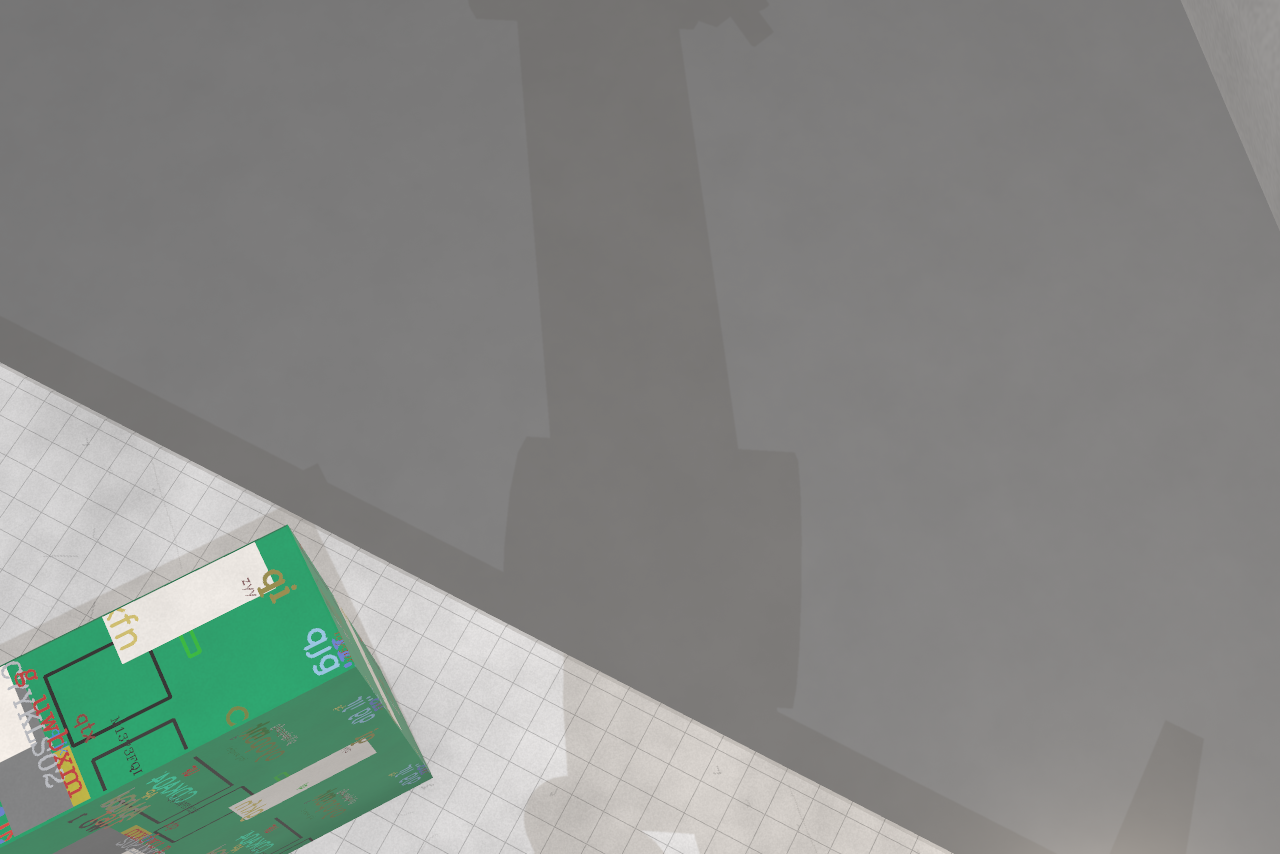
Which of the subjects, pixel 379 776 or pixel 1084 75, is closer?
pixel 379 776

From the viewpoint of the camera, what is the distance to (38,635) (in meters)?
0.74

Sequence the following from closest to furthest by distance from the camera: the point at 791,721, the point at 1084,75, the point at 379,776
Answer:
the point at 379,776 → the point at 791,721 → the point at 1084,75

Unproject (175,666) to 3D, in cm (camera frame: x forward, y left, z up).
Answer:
(53.8, 14.5, -7.5)

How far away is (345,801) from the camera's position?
677 millimetres

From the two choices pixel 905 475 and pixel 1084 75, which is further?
pixel 1084 75

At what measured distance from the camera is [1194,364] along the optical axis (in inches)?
57.52

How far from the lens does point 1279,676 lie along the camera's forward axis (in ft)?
4.46

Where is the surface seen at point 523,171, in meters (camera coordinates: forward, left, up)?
(1.540, 0.104, 0.229)

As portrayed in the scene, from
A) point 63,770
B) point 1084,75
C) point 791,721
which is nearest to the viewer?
point 63,770

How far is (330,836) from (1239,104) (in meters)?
0.61

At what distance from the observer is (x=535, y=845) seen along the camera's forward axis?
0.70 m

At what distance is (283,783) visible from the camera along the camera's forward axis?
61.1 centimetres

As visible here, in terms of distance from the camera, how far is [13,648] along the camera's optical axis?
2.425 feet

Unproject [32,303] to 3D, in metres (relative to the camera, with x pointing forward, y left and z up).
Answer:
(1.499, 0.529, 0.108)

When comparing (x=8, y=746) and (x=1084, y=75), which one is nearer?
(x=8, y=746)

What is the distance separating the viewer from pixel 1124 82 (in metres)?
1.57

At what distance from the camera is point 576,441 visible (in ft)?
4.74

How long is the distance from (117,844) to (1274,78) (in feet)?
1.69

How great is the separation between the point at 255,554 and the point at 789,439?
92.5cm

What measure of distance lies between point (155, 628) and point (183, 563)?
21.5 centimetres

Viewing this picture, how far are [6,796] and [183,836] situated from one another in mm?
94

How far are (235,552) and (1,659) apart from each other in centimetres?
24.3
